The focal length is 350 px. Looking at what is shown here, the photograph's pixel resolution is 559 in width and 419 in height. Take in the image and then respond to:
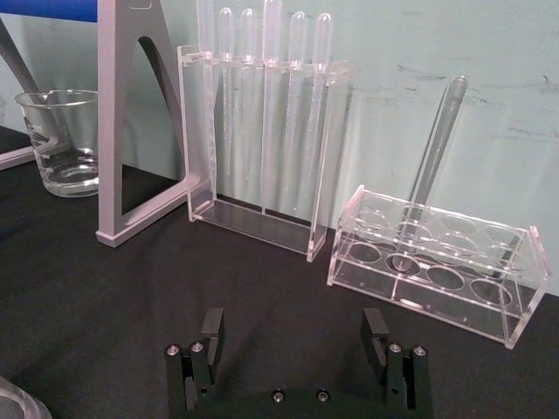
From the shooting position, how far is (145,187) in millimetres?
476

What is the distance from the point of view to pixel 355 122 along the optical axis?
1.136 feet

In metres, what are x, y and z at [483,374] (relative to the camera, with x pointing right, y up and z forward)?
(0.150, -0.120, 0.248)

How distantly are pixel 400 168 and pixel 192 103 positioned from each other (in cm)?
21.9

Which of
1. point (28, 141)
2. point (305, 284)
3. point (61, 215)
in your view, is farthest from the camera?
point (28, 141)

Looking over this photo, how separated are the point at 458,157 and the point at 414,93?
0.235 feet

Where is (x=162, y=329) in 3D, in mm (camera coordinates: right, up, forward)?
(-89, -93, 264)

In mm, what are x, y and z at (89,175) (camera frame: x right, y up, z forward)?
(-241, 43, 438)

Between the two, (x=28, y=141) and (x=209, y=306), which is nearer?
(x=209, y=306)

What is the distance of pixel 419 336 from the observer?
0.274 meters

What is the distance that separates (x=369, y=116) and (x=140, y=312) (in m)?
0.274

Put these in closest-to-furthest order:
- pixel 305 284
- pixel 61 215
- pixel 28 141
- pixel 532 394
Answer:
pixel 532 394
pixel 305 284
pixel 61 215
pixel 28 141

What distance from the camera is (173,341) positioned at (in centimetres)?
25.5

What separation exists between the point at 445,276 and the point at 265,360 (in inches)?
7.62

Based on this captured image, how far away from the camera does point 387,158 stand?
34.7 cm

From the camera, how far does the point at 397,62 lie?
305 mm

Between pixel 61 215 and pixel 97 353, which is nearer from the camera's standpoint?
pixel 97 353

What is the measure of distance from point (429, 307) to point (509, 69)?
0.676ft

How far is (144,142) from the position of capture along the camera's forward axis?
0.499 meters

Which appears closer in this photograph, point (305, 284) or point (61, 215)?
point (305, 284)

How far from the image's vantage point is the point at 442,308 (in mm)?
298

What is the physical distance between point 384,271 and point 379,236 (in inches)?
1.48

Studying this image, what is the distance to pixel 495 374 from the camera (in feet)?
0.816
